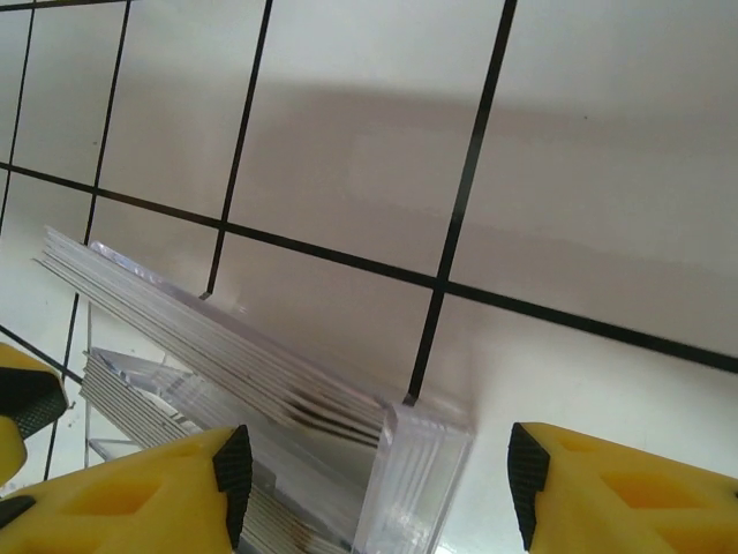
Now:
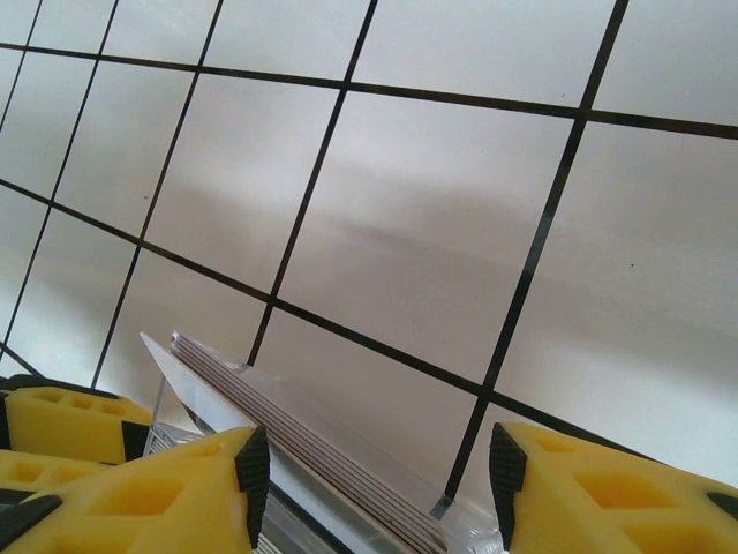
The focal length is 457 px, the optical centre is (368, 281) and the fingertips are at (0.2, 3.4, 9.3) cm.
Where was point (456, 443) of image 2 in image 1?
[415, 342]
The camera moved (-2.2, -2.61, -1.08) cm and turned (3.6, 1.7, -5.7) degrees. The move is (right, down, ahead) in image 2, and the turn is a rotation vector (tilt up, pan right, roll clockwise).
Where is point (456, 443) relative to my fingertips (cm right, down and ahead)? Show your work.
In image 1: (415, 342)
Lens distortion: small
Without the rotation = (415, 342) rotated by (-3.6, -1.7, 5.7) degrees = (394, 375)
Parallax in y = 375 - 443 = -68 px
Pixels from centre = 375 - 281 = 94 px
Depth = (focal length · move down - pixels from centre · move ahead) / parallax = (457 · (-2.61) - 94 · (-1.08)) / (-68) = (-1192.77 - (-101.52)) / (-68) = -1091.25 / (-68) = 16.0 cm
Right of the camera = (x - centre x) · depth / focal length = (456 - 368) · 16.0 / 457 = 3.1 cm
Down from the camera = (y - centre y) · depth / focal length = (443 - 281) · 16.0 / 457 = 5.7 cm
Offset = (right, down, depth) - fingertips = (3.1, 5.7, 16.0) - (0.2, 3.4, 9.3) = (2.9, 2.3, 6.7) cm
Would closing now pinch that exact spot? no
